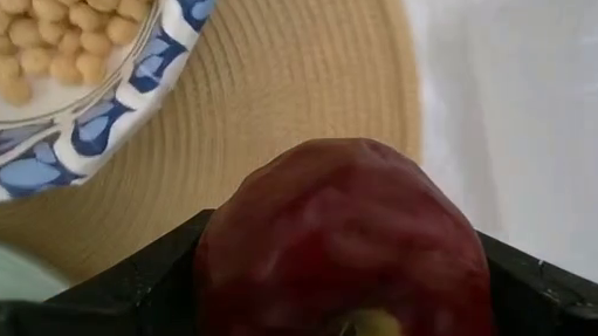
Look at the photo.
What is the depth value of the spot at pixel 304,45? Round it. Spell it out. Answer: fifteen centimetres
nearer the camera? the spot at pixel 231,63 or the spot at pixel 272,226 Answer: the spot at pixel 272,226
At what distance from the camera does the spot at pixel 563,314 appear? Round it. Spell it out. Answer: six centimetres
Guess how far the spot at pixel 40,260 is from the lens. Round it. Spell it out. Answer: thirteen centimetres
